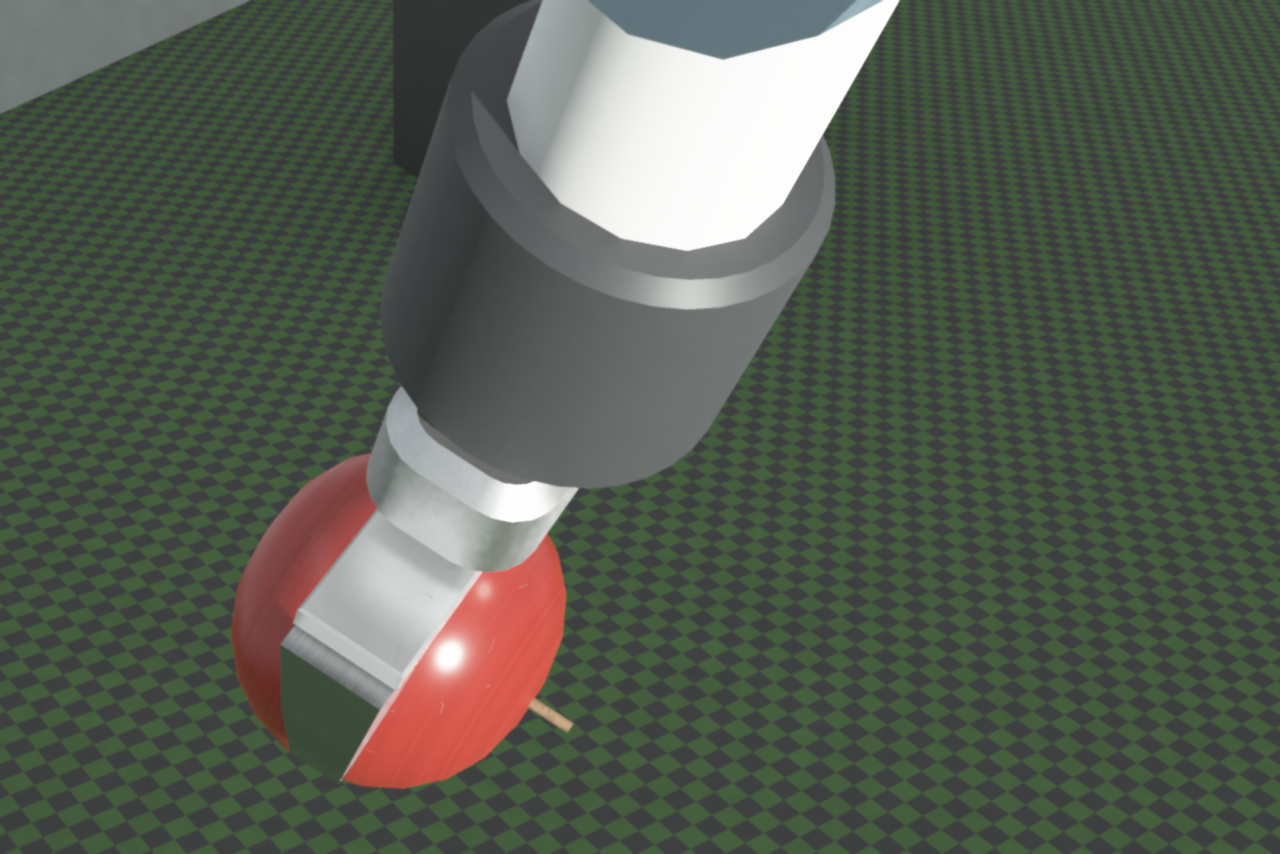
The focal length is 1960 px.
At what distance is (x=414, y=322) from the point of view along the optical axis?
312 millimetres

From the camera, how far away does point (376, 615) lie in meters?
0.333

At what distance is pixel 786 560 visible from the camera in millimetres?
2442

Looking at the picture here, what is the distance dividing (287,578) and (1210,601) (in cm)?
217.0

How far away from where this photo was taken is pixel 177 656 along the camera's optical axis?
2201mm

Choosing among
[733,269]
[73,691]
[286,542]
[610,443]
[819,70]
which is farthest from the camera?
[73,691]

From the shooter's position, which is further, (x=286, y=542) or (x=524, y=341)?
(x=286, y=542)

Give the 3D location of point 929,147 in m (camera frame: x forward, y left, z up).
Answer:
(3.684, -0.544, 0.525)

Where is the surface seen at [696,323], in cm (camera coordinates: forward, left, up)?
(28.6, -0.8, 1.5)

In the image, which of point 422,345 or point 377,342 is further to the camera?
point 377,342

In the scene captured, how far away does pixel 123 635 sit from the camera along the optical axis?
2229 millimetres

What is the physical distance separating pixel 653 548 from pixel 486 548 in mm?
2121

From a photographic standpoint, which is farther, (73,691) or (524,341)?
(73,691)

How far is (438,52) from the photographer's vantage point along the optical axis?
324.7 centimetres

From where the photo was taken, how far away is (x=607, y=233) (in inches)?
11.08

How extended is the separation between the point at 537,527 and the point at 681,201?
0.077m

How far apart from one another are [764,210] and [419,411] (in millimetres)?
73

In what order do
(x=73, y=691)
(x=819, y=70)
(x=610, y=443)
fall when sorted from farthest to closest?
(x=73, y=691), (x=610, y=443), (x=819, y=70)

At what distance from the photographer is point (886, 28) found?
14.049 feet

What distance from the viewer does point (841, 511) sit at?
255.0 cm

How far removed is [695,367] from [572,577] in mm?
2095

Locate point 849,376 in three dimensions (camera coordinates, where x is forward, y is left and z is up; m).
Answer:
(2.874, -0.307, 0.074)
